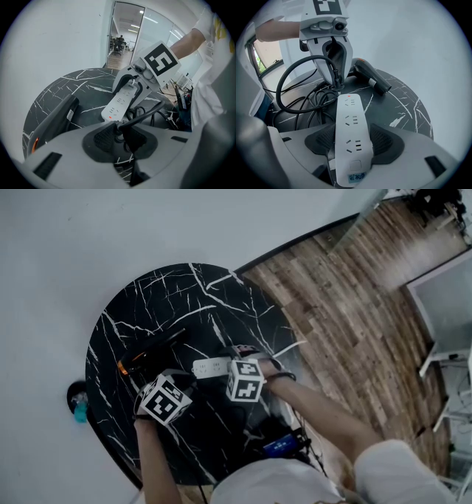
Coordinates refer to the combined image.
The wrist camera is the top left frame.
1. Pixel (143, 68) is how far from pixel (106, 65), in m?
Roughly 2.204 meters.
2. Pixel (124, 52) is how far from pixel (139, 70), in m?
Roughly 4.677 meters.
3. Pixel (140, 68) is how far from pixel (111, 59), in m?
Roughly 2.993 meters.
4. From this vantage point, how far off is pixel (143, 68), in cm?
It's about 11.0 centimeters away.
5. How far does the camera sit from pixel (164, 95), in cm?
Around 28.9 centimeters.
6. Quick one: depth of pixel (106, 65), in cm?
197.6 centimeters from the camera.
